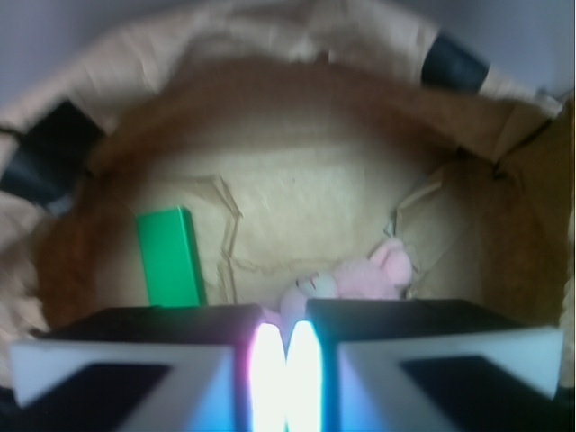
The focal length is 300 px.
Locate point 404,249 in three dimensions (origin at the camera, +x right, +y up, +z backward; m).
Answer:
(0.084, -0.019, -0.189)

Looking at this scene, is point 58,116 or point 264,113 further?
point 264,113

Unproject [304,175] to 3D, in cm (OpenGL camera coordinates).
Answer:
(2.0, 2.9, -19.6)

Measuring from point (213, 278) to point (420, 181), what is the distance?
0.151 m

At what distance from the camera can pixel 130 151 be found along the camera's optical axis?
190mm

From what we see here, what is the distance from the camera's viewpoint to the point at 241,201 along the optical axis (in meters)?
0.195

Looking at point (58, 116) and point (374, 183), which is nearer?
point (58, 116)

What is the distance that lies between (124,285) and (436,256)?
20.0cm

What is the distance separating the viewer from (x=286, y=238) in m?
0.194

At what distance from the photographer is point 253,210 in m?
0.195

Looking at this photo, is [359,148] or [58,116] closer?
[58,116]

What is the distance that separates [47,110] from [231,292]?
139mm

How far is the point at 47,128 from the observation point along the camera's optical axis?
0.317ft

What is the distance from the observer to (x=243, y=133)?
19.2cm

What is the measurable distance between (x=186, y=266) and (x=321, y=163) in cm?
11.0

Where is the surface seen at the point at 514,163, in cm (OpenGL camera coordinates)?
(11.9, 2.8, -13.9)

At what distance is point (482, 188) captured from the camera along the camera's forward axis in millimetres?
177

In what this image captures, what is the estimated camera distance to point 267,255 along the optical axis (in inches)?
7.61

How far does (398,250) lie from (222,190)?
0.120 meters

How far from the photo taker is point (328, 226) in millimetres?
195

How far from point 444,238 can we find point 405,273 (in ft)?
0.110
